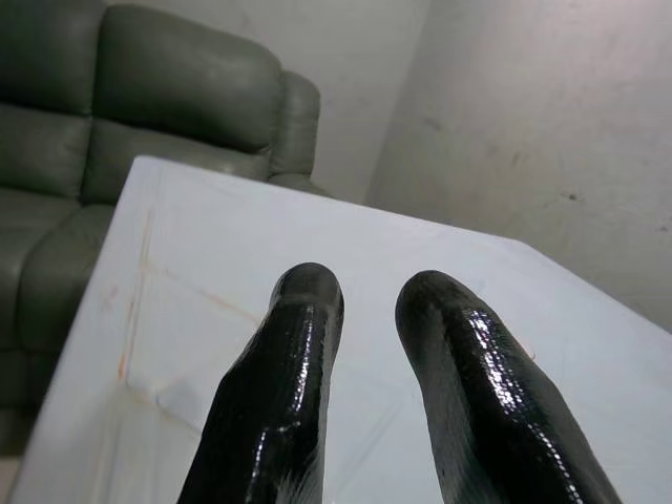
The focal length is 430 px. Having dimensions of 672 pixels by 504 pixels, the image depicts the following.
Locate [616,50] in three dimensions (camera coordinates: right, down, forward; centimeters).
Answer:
(58.7, -42.4, 89.5)

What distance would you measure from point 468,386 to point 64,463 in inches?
8.25

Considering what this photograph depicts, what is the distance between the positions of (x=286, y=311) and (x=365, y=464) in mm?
209

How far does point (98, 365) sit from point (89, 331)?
1.31 inches

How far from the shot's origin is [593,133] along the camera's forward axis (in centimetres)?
91.8

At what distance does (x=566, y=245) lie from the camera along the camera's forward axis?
0.944m

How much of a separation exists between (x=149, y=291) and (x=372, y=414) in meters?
0.193

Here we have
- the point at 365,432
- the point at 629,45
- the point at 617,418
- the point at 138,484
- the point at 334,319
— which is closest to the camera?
the point at 334,319

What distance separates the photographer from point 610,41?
0.907m

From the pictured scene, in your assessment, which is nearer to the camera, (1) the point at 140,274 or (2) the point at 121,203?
(1) the point at 140,274

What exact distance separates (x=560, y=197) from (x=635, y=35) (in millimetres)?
354

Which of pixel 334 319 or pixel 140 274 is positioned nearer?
pixel 334 319

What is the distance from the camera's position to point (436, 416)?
0.256 ft

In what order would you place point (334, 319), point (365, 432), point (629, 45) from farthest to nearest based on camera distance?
1. point (629, 45)
2. point (365, 432)
3. point (334, 319)

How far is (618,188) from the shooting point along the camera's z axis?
872mm

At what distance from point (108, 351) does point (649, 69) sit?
1050mm

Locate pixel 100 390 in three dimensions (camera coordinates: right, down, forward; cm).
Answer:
(-13.4, 7.8, 23.4)

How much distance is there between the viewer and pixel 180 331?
30.0 cm

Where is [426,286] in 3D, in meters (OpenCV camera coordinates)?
(0.018, 0.008, 0.090)

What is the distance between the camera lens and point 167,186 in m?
0.550

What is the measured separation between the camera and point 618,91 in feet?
2.905

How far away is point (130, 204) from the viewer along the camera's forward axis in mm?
462

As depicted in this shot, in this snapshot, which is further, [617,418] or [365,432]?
[617,418]
